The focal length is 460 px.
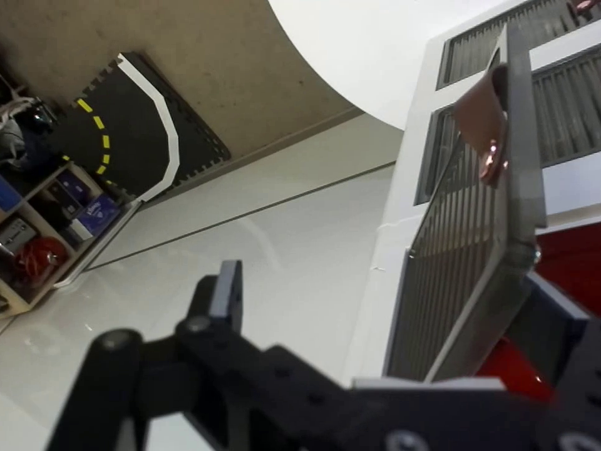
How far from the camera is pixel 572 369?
0.096 m

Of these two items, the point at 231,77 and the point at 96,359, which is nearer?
the point at 96,359

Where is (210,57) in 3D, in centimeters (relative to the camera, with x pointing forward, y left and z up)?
(184.1, 36.4, 68.0)

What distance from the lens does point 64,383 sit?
143.7 cm

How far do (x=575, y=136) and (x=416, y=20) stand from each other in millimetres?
524

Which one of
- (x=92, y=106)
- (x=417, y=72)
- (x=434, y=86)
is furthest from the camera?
(x=92, y=106)

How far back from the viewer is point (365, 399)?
8.7cm

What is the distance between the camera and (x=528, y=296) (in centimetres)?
14.4

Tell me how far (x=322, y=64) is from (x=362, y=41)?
0.095 metres

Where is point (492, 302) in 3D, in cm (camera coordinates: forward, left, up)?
(16.9, -6.9, -2.8)

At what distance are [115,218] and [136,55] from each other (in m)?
0.932

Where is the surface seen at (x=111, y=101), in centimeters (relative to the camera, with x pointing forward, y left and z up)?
(211.0, 88.4, 58.0)

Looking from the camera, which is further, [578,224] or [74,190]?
[74,190]

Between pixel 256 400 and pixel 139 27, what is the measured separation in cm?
206.2

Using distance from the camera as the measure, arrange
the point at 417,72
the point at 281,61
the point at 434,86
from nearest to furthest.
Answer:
the point at 434,86
the point at 417,72
the point at 281,61

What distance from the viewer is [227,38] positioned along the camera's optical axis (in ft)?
5.794

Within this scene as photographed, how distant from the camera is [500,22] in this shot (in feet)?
2.283

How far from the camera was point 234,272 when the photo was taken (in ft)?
0.476

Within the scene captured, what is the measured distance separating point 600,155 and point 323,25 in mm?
651

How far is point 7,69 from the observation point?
7.327ft

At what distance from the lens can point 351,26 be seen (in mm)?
873

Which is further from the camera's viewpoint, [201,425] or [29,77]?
[29,77]

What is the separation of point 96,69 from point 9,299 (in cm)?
110.9
